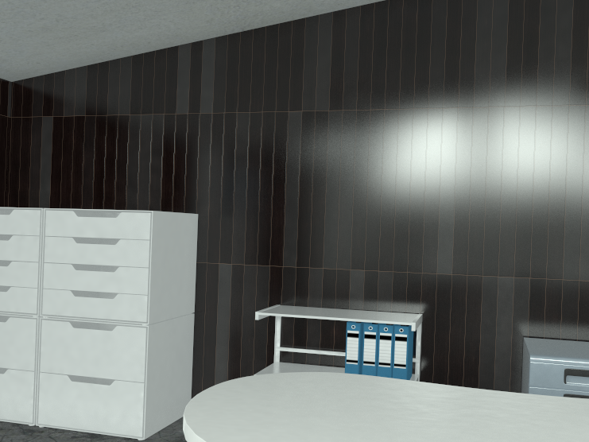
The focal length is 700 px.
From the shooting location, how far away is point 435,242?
12.3 ft

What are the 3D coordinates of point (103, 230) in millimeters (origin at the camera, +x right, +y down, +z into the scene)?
(-984, 47, 3600)

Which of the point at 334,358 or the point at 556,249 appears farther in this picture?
the point at 334,358

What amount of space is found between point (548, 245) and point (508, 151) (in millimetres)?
518

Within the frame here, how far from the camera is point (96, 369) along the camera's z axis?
142 inches

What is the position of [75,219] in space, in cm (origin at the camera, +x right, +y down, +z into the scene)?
(-114, -1, 364)

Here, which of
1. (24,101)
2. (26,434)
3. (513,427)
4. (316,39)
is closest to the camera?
(513,427)

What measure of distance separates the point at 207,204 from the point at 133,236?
2.11 feet

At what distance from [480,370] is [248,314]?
4.24 feet

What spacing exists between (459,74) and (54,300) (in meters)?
2.45

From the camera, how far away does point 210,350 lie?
408cm

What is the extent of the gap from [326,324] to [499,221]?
107 centimetres

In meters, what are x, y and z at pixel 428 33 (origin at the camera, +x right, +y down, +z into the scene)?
(0.72, -1.00, 3.81)

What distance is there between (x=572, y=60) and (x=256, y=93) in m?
1.68

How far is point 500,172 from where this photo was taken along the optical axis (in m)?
3.68

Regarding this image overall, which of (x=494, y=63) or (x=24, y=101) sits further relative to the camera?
(x=24, y=101)

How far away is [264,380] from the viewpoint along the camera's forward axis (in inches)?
65.0

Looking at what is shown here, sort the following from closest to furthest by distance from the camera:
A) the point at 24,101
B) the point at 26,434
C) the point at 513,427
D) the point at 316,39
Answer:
the point at 513,427, the point at 26,434, the point at 316,39, the point at 24,101

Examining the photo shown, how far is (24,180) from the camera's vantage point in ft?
14.5

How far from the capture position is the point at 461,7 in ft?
12.4

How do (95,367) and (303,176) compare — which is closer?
(95,367)

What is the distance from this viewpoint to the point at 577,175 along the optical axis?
3.58 metres

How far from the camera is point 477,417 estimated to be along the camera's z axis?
1.39m
